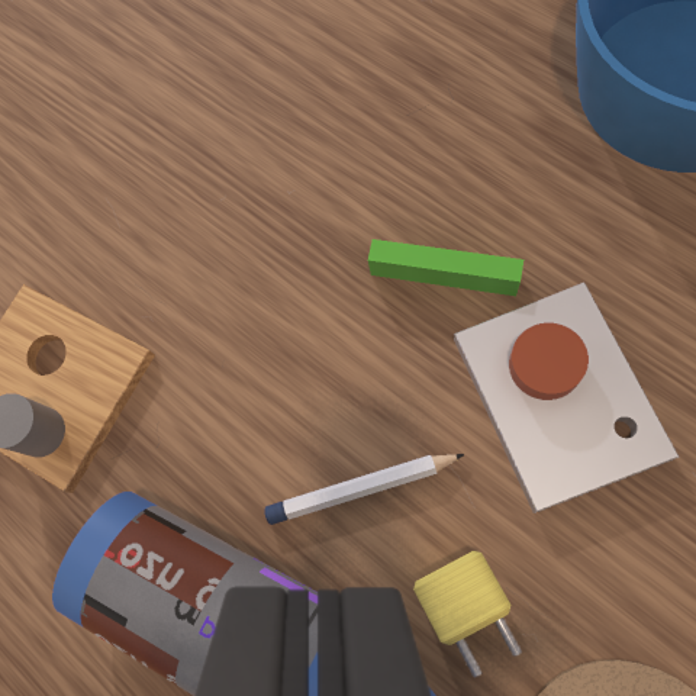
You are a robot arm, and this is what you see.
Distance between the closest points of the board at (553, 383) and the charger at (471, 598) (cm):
3.1
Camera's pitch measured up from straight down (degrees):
18
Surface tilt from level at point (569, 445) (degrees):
0
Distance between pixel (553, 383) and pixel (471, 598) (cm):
10.0
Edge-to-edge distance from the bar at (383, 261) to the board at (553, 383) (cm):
0.9
